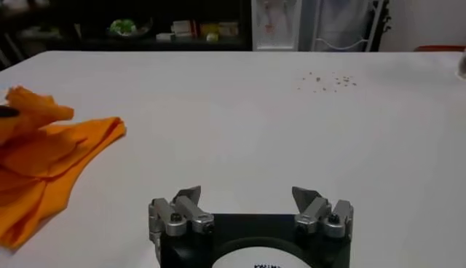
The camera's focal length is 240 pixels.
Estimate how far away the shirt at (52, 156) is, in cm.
31.9
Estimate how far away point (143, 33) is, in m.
1.857
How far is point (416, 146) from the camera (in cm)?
32.9
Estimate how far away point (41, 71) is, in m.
0.657
